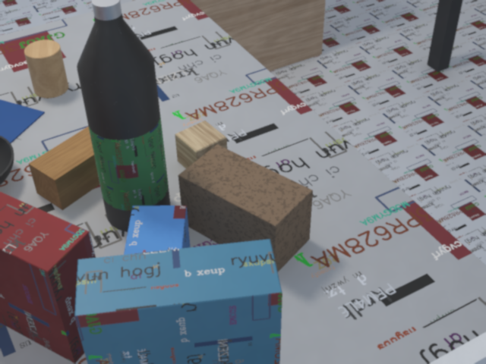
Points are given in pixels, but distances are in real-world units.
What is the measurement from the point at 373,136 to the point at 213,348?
1.589 meters

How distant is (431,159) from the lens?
2027 mm

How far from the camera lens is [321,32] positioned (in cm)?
240.4

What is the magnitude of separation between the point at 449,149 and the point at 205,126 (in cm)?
124.3

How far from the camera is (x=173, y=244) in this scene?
0.801m

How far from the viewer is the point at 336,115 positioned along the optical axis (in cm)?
219.5

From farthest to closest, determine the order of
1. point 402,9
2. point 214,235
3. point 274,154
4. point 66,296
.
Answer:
point 402,9, point 274,154, point 214,235, point 66,296

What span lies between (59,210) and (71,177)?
0.051 meters

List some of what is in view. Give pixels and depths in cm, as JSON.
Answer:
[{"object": "box", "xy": [245, 203], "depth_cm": 83.4}, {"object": "block", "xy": [66, 171], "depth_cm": 93.4}]

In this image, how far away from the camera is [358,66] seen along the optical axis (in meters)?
2.408

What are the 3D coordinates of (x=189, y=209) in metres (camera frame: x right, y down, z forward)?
(-0.069, 0.036, 0.903)

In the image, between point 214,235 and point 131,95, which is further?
point 214,235

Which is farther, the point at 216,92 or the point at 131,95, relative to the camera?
the point at 216,92

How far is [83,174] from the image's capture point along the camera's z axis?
37.75 inches

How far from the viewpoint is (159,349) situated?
0.599 m

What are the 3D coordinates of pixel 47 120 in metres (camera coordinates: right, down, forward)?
(-0.311, -0.099, 1.114)

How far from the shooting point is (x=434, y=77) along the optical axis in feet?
7.705

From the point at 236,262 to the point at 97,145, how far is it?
318mm
